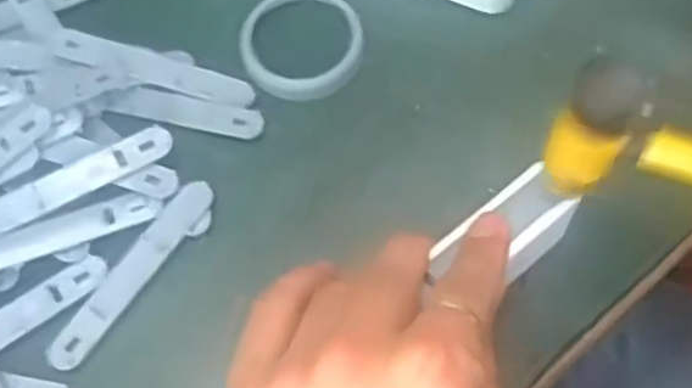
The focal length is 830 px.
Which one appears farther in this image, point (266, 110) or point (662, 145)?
point (266, 110)

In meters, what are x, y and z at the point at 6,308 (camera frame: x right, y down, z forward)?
(-0.140, 0.048, 0.357)

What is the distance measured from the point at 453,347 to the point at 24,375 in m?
0.192

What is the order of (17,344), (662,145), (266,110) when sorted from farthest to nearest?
(266,110) → (17,344) → (662,145)

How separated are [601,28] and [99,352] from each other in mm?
275

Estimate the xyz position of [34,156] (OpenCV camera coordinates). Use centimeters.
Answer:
(-13.3, -1.6, 36.9)

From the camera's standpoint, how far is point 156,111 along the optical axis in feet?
1.290

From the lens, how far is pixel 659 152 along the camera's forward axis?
0.916 feet

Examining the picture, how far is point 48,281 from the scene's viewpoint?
0.362 m

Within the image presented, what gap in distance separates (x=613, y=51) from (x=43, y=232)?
0.271m

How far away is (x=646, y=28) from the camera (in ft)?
1.311

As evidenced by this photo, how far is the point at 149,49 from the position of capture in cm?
40.9

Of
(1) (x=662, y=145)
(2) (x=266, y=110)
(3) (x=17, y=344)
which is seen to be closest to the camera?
(1) (x=662, y=145)

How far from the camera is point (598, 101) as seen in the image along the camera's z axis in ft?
1.274

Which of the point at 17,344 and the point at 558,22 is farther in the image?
the point at 558,22

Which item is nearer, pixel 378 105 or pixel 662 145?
pixel 662 145

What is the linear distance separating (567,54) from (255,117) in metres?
0.151

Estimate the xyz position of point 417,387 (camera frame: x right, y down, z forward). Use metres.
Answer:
(0.020, 0.054, 0.232)

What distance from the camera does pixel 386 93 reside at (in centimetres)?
39.5

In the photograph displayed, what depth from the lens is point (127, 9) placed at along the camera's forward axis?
16.56 inches

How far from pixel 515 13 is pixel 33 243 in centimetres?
24.4

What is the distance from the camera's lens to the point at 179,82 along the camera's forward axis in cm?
39.5
